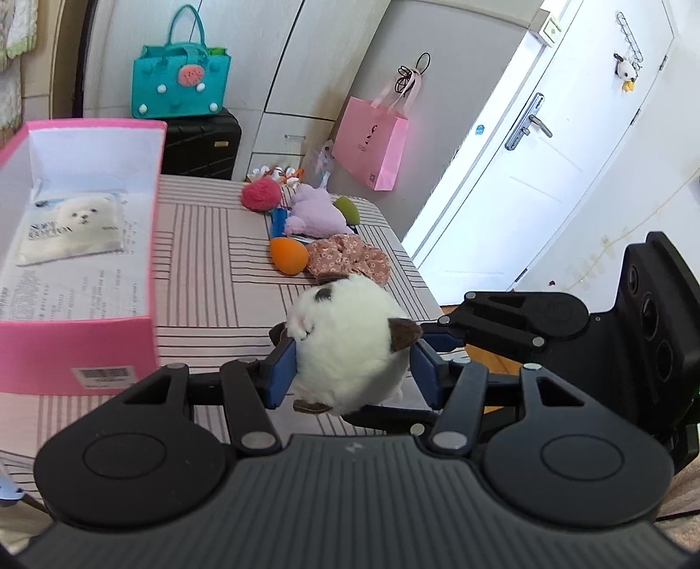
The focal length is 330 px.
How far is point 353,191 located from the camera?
126.6cm

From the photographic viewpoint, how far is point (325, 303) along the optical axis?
0.151 meters

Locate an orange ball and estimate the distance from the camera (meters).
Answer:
[287, 256], 0.371 meters

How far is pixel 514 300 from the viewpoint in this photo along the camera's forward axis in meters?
0.197

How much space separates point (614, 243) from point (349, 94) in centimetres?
142.8

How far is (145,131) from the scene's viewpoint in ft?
1.004

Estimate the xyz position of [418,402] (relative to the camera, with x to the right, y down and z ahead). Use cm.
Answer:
(7.0, 14.0, 32.3)

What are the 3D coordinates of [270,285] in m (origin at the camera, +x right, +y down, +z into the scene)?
(-0.093, 0.017, 0.364)

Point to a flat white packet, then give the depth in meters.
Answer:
(75,228), 0.257 meters

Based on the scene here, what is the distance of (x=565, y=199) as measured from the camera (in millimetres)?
1258

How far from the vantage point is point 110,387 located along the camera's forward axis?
189 mm

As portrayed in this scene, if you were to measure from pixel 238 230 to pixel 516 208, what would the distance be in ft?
3.657

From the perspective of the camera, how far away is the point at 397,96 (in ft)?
3.242

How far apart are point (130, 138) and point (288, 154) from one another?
43.60 inches

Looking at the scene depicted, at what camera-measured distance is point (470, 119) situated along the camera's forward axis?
2.648 feet

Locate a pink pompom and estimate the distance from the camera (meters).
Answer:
[261, 197], 0.426 meters

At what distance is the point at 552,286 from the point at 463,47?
128.9 cm

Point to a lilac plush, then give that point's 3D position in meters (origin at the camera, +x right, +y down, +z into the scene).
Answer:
(313, 212), at (-0.050, -0.075, 0.418)

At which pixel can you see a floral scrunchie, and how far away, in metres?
[350, 258], 0.406 metres

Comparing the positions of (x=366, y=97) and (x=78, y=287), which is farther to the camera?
(x=366, y=97)

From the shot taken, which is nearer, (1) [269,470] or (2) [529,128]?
(1) [269,470]

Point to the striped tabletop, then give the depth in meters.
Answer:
(210, 245), 0.366 meters

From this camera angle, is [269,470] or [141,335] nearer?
[269,470]
